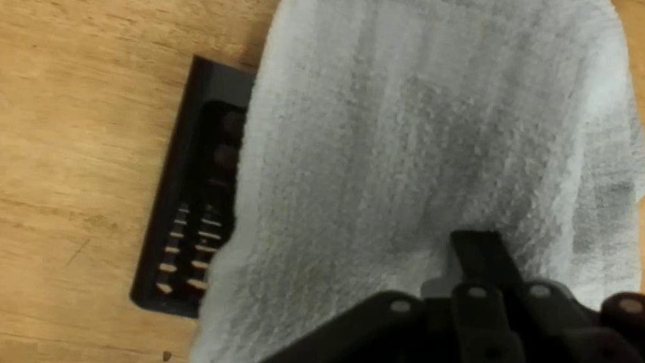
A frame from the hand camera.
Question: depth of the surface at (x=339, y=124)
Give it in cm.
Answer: 16.1 cm, roughly.

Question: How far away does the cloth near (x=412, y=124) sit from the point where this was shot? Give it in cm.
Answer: That's 15.6 cm.

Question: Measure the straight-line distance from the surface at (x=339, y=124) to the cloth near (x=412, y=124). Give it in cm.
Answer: Looks like 2.1 cm.

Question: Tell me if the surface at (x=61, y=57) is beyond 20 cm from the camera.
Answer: yes

